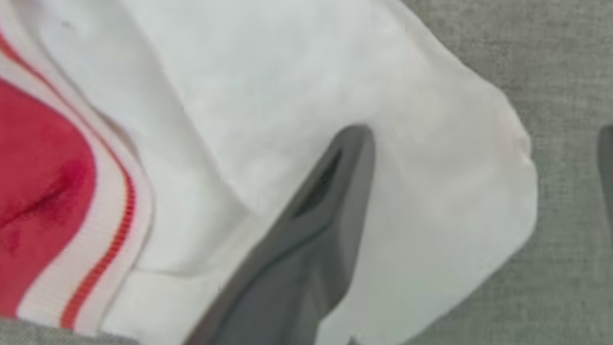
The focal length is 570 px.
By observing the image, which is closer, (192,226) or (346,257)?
(346,257)

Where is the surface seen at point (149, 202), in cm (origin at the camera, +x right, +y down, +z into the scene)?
(-3.1, 0.6, 13.3)

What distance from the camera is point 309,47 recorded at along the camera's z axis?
0.402ft

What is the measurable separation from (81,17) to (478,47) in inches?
3.26

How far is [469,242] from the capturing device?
0.124m

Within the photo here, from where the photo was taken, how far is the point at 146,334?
13.8 cm

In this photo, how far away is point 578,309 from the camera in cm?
12.9

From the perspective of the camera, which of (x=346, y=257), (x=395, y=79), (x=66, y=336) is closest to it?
(x=346, y=257)

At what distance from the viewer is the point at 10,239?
141 millimetres

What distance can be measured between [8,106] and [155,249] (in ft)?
0.138

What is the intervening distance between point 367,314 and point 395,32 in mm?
64

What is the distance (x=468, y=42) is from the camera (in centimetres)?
12.6

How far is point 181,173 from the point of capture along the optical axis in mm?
130

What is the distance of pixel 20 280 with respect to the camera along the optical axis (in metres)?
0.140

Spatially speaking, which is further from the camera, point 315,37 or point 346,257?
point 315,37

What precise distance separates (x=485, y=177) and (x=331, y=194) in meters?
0.043

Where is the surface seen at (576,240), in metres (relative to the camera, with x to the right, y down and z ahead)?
(0.064, 0.017, 0.127)

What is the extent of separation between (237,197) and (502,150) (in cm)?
5.7

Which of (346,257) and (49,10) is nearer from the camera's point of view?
(346,257)

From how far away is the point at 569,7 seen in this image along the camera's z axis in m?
0.122

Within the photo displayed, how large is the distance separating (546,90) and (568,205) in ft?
0.094

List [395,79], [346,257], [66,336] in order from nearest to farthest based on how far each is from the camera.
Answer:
[346,257]
[395,79]
[66,336]

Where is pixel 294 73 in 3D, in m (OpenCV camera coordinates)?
(-0.002, -0.021, 0.123)
